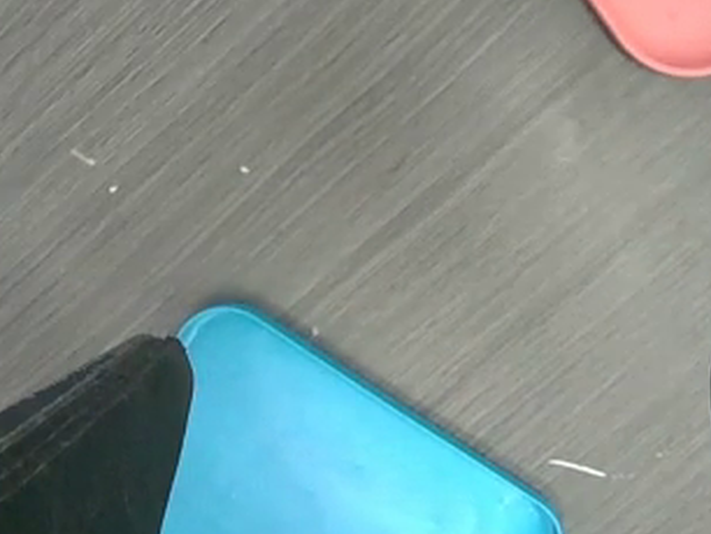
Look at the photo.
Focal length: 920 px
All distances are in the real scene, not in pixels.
Determine the distance from the spot at pixel column 642, row 330 to the spot at pixel column 361, row 47.
Answer:
approximately 16 cm
Distance of the spot at pixel column 361, row 47 from the lens?
Answer:
approximately 36 cm
How much distance separates the camera from the spot at pixel column 642, row 330?
Answer:
approximately 37 cm
Quick check: how far is the spot at pixel column 240, row 261 from the spot at pixel column 582, row 10?
Answer:
approximately 17 cm
Distance of the spot at pixel column 240, row 261 from the lens?
Answer:
approximately 39 cm
